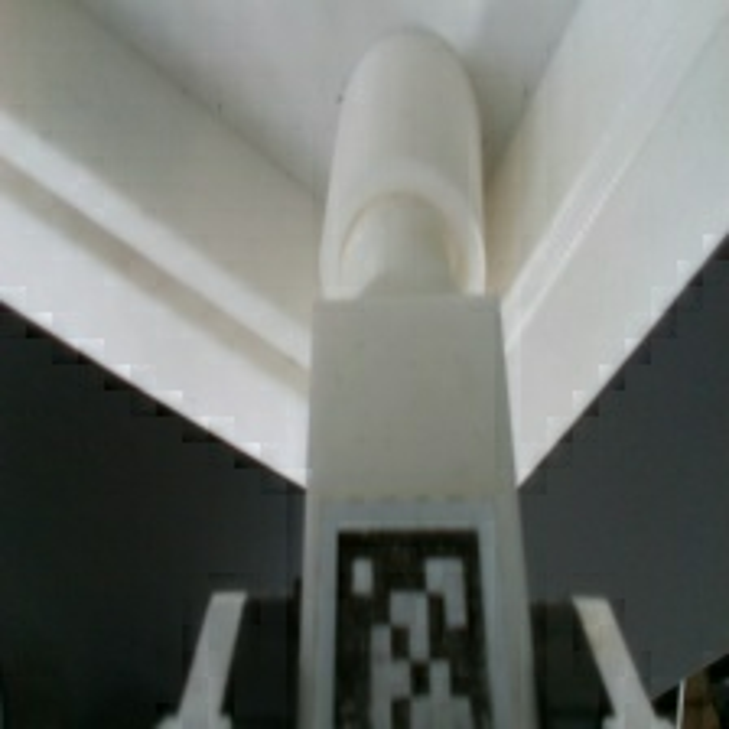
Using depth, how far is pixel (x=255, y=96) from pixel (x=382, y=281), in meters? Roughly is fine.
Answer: 0.05 meters
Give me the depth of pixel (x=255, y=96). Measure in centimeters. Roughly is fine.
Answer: 11 centimeters
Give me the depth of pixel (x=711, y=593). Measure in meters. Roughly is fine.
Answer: 0.20 meters
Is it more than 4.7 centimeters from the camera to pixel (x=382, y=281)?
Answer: yes
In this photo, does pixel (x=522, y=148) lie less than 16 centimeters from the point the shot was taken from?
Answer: yes
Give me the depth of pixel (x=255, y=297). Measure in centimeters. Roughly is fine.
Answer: 11 centimeters
